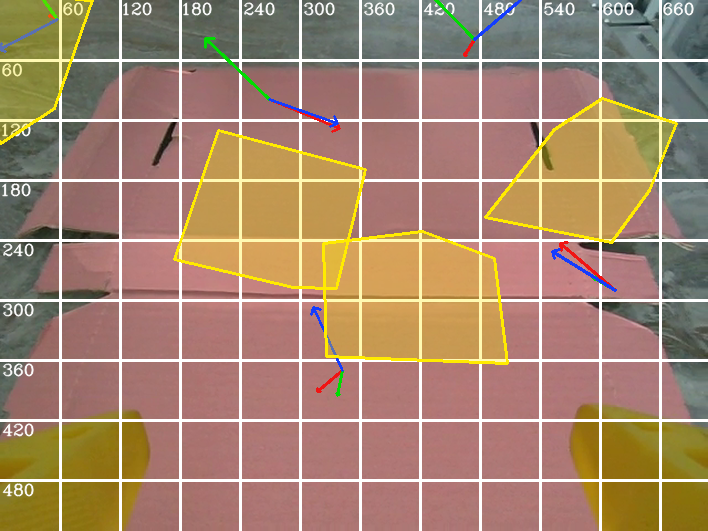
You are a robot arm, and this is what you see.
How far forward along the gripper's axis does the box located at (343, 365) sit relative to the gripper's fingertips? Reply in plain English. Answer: About 6.2 cm, forward only.
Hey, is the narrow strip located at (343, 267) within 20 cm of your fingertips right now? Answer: Yes.
